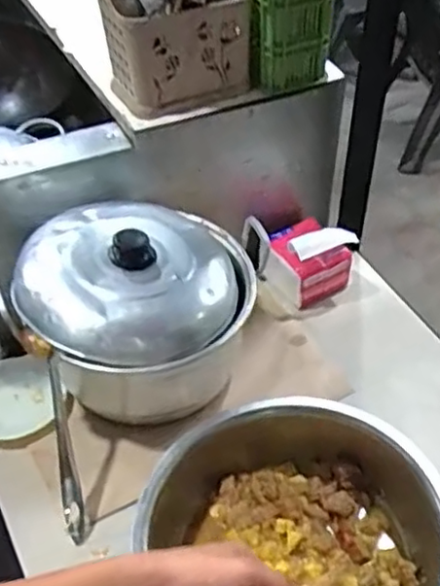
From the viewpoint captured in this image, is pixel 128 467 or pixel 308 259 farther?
pixel 308 259

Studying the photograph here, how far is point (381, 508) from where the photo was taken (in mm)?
680

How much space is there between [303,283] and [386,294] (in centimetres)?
12.5

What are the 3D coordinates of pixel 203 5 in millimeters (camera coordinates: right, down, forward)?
(-13, -307, 762)

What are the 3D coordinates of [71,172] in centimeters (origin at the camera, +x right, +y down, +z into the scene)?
(-16.8, -13.6, 81.6)

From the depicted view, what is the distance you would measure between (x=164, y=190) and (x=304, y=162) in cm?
19.9

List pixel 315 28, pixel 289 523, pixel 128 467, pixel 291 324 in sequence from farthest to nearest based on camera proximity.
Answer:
pixel 291 324
pixel 315 28
pixel 128 467
pixel 289 523

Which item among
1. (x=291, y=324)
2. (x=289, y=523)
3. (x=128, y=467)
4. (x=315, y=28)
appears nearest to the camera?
(x=289, y=523)

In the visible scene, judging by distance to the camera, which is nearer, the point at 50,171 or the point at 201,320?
the point at 201,320

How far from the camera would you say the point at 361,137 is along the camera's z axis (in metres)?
0.943

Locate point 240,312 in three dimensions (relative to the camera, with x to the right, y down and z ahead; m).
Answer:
(0.025, 0.024, 0.744)

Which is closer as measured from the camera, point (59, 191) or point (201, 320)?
point (201, 320)

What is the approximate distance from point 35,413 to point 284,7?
55.7 cm

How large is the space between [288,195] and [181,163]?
0.176 metres

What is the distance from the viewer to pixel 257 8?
0.804 metres

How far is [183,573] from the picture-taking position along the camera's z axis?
45.4 cm

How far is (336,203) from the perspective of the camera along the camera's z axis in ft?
3.293

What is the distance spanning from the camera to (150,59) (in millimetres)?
785

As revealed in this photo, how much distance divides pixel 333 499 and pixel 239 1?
567 millimetres

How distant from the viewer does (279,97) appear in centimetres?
87.3

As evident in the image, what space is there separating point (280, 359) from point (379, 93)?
0.381 m

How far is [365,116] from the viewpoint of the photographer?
36.09 inches

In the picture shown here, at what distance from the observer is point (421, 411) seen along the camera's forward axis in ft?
2.658
